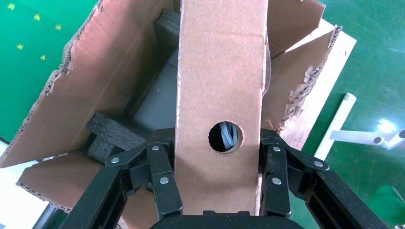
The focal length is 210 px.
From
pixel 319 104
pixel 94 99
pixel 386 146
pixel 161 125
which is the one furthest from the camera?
pixel 319 104

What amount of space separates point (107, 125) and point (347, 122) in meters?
1.346

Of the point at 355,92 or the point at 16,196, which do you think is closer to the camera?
the point at 16,196

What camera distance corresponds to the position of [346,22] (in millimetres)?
1202

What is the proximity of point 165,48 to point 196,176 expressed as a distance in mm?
465

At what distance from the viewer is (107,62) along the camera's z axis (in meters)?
0.354

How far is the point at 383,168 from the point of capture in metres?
1.288

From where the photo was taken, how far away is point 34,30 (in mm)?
445

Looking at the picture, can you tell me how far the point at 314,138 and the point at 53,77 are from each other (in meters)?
1.294

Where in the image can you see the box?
[220, 81]

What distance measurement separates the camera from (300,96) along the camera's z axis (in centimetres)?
30.8

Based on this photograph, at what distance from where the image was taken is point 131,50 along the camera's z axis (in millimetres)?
419

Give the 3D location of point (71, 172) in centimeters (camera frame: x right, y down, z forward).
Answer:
(-22.0, 9.3, 34.1)

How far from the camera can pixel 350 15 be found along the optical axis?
1201 mm

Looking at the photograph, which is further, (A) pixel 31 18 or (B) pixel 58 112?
(A) pixel 31 18

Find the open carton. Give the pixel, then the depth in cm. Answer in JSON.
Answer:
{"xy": [95, 81], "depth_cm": 35.2}

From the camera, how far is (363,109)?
1250 millimetres

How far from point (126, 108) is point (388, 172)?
1.600m

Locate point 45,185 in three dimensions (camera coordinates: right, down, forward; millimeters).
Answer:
(-221, 96, 289)
